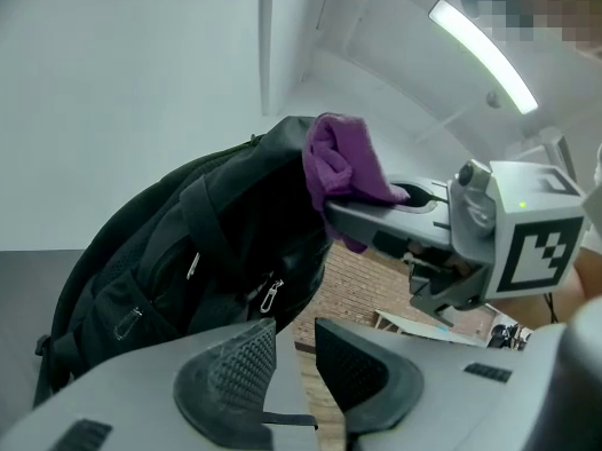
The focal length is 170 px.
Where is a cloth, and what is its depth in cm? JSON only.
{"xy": [337, 166], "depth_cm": 12.2}
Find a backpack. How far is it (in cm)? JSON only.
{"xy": [195, 256], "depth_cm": 12.8}
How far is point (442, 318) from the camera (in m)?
0.129
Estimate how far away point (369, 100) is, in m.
1.757
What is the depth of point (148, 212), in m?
0.151
